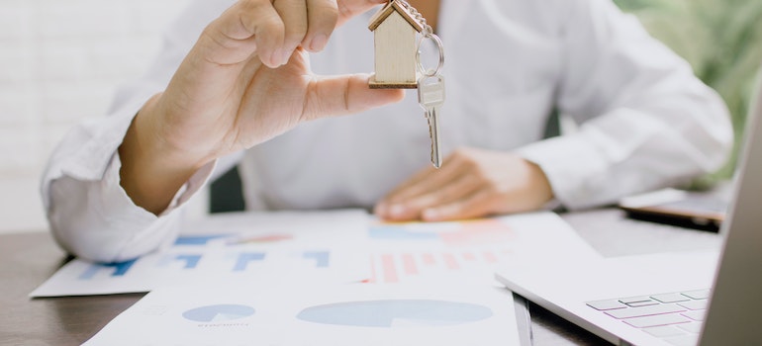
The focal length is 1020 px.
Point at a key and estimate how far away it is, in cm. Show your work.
Pixel: (432, 110)
Endpoints: (428, 75), (436, 167)
Size in the image = √((436 − 428)² + (167 − 75)²) = 92 px
Physical size ≈ 6.1 cm
Distance from the camera = focal length × physical size ÷ size in the image = 1020 × 6.1 ÷ 92 = 67.6 cm
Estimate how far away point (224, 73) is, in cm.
71.5
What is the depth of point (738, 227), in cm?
55.1
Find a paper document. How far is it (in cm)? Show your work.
Pixel: (235, 255)
Endpoints: (30, 294), (365, 234)
Size in the image = √((365 − 30)² + (294 − 234)²) = 340 px
Physical size ≈ 27.1 cm
Distance from the camera = focal length × physical size ÷ size in the image = 1020 × 27.1 ÷ 340 = 81.3 cm
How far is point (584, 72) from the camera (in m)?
1.15
